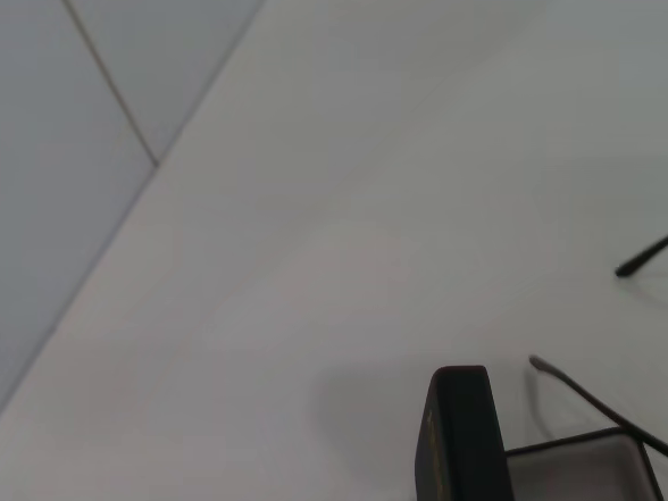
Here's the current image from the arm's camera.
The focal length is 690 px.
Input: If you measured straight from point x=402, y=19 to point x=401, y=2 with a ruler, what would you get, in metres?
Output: Roughly 0.028 metres in a straight line.
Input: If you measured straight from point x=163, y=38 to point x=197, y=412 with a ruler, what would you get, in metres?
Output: Roughly 0.264 metres in a straight line.
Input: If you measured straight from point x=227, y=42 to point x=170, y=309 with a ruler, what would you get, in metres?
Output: Roughly 0.254 metres in a straight line.
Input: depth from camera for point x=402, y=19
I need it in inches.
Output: About 21.8 inches.
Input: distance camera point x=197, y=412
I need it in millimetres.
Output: Close to 345 millimetres.
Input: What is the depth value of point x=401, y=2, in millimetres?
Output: The camera is 573 millimetres from point x=401, y=2.
